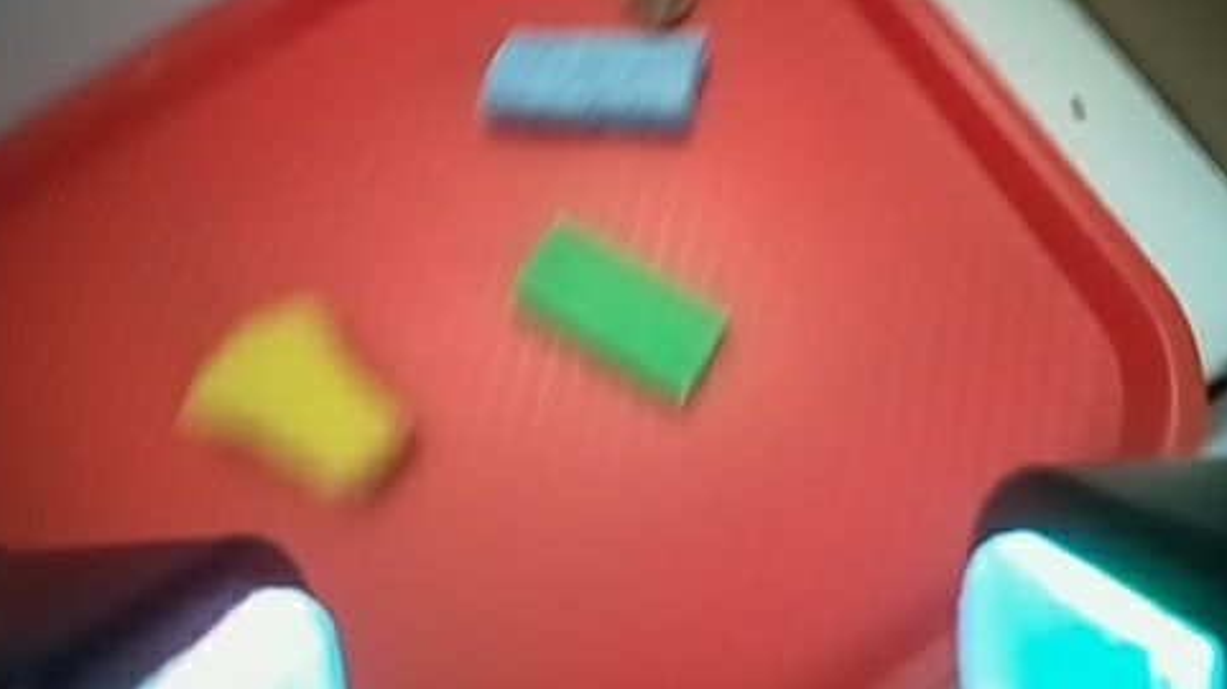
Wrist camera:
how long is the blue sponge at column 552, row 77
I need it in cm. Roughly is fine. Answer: 7cm
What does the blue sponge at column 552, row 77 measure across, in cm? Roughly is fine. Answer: 3cm
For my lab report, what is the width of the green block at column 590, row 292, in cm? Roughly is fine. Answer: 3cm
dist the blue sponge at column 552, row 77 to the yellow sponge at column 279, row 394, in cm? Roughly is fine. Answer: 13cm
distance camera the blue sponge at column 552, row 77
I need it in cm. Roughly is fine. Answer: 28cm
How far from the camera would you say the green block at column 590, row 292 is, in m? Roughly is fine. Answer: 0.26m
